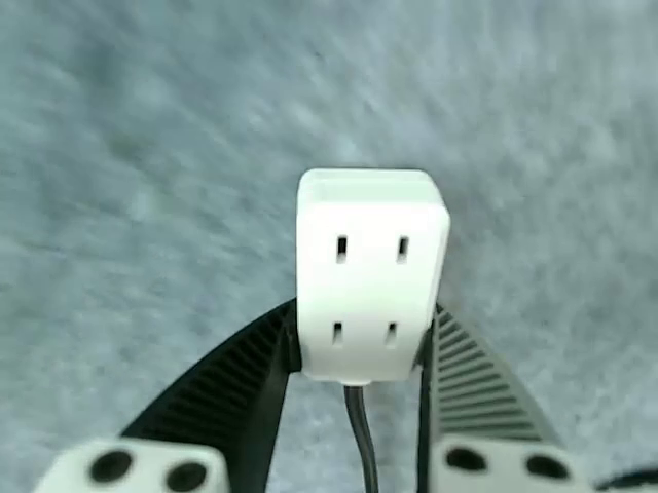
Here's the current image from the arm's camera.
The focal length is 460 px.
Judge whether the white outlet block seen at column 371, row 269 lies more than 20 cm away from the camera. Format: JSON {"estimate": false}
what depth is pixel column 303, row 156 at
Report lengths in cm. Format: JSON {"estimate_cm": 9.7}
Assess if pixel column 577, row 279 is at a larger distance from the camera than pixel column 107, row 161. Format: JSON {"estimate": true}
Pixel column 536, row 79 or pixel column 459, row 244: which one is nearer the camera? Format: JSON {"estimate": "pixel column 536, row 79"}
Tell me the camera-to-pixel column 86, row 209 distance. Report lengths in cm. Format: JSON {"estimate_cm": 9.9}
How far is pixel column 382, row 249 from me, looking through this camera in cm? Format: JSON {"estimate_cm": 9.5}
